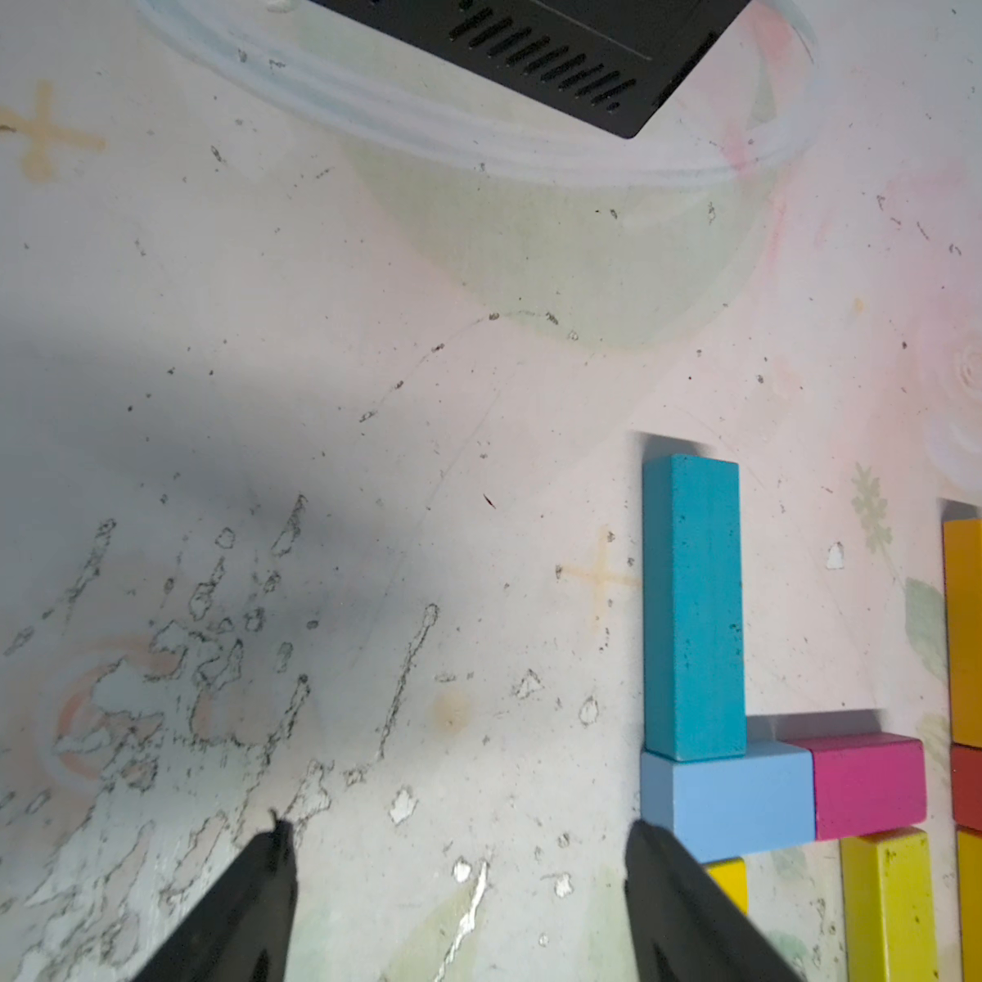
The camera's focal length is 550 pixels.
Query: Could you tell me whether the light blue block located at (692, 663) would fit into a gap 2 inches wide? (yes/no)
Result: yes
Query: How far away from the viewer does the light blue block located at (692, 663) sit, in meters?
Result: I'd estimate 0.169 meters.
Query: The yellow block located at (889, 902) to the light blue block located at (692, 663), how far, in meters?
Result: I'd say 0.119 meters.
